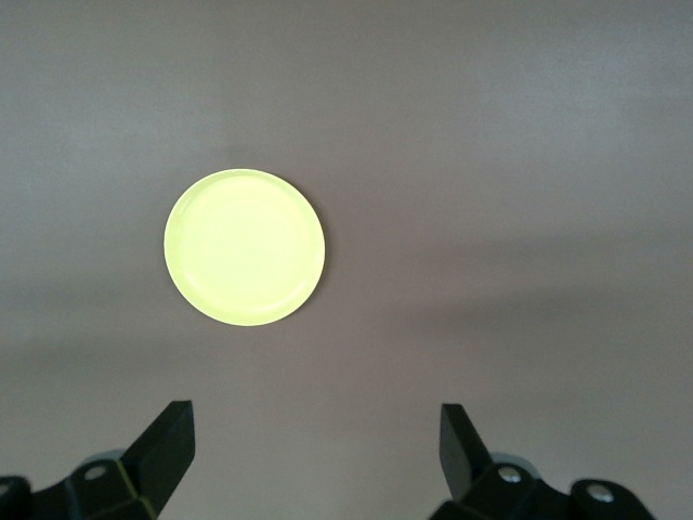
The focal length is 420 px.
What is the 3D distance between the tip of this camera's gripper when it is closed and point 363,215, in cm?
35.7

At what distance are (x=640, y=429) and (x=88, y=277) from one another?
751 mm

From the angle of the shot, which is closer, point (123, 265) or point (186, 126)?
point (186, 126)

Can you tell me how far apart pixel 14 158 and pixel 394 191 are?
0.439 meters

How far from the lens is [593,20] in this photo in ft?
1.524

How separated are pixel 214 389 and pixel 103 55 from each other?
413 millimetres

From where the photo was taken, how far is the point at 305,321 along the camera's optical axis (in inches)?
20.68

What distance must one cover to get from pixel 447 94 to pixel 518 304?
0.270 metres

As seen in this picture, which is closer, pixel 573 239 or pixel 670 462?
pixel 573 239

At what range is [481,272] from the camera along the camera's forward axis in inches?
20.43

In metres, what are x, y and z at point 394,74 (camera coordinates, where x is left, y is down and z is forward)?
(-0.051, -0.211, 0.470)

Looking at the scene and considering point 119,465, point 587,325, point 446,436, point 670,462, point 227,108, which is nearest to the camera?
point 119,465

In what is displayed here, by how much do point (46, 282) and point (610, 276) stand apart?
699 mm

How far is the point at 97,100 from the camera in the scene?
466 mm

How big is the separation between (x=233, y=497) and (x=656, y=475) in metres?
0.594

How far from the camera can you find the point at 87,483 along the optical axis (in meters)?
0.100

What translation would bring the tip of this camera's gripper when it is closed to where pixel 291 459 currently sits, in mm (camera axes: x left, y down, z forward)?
(67, 209, 401)

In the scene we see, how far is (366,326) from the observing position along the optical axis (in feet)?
1.735

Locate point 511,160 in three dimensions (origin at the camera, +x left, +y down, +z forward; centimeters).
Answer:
(-19.2, -11.9, 49.3)

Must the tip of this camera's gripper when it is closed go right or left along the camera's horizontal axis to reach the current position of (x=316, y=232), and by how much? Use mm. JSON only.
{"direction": "left", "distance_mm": 27}

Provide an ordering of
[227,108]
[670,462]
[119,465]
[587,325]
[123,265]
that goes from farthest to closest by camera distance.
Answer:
1. [670,462]
2. [587,325]
3. [123,265]
4. [227,108]
5. [119,465]

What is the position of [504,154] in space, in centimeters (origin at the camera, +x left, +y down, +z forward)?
(-18.2, -12.6, 49.1)

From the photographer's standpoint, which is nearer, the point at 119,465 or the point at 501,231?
the point at 119,465

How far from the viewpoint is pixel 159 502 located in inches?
4.84

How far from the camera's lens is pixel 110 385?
21.07 inches

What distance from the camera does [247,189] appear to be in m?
0.485

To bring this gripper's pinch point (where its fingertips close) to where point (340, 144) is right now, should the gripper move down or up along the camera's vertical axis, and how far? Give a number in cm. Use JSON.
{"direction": "up", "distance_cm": 19.5}
